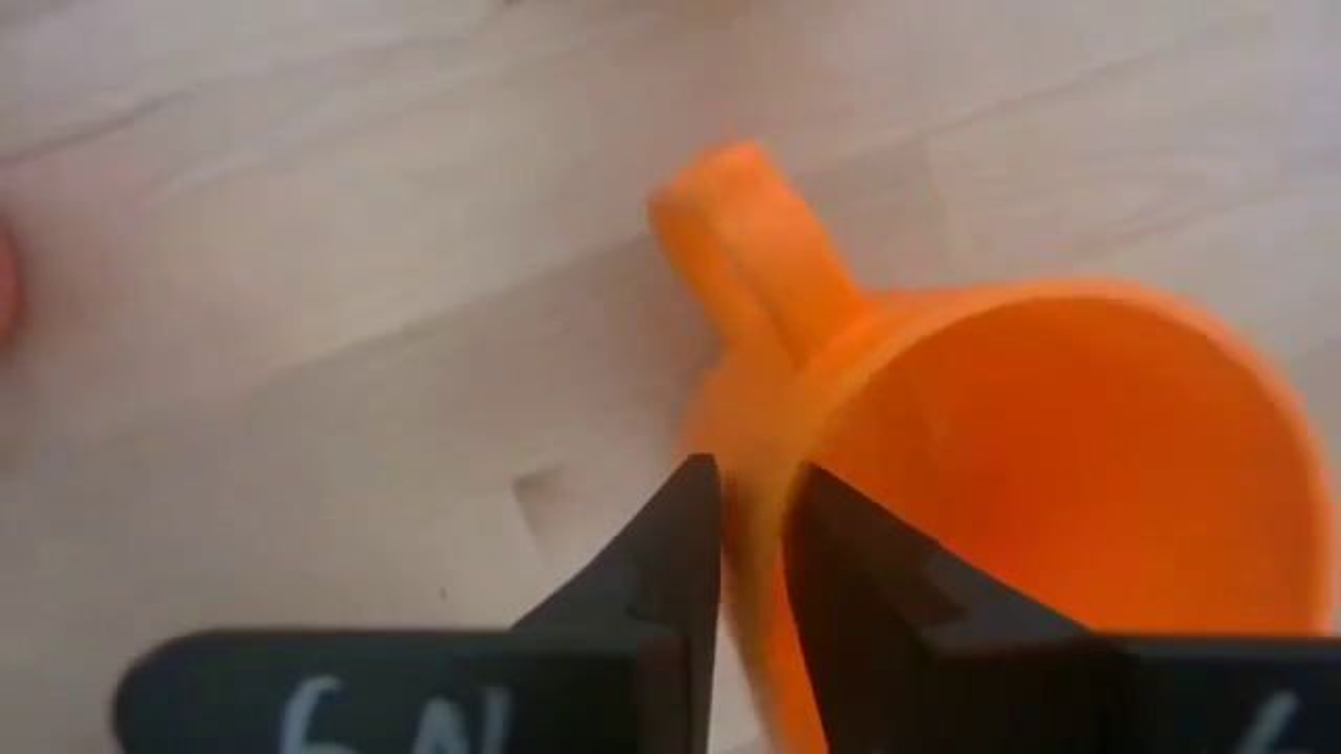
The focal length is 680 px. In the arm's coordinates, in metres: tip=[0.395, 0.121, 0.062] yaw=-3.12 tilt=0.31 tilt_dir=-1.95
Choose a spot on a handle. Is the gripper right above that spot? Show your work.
Handle: at (732, 231)
Going straight down, the gripper lands at: (736, 491)
Error right in the picture ≈ -0.001 m
Error up in the picture ≈ 0.042 m
Picture right, in the arm's axes = (cos(yaw), sin(yaw)) = (cos(-3.12), sin(-3.12)) = (-1.000, -0.022)
Picture up, in the arm's axes = (-sin(yaw), cos(yaw)) = (0.022, -1.000)
Move = error right * picture right + error up * picture up = -0.001 * (-1.000, -0.022) + 0.042 * (0.022, -1.000) = (0.002, -0.042) m
Goal = tip + move = (0.395, 0.121) + (0.002, -0.042) = (0.397, 0.079) m
Distance to move = sqrt(0.002^2 + (-0.042)^2) = 0.042 m
Lined up (within 0.02 m)? 0.042 >= 0.02, so no
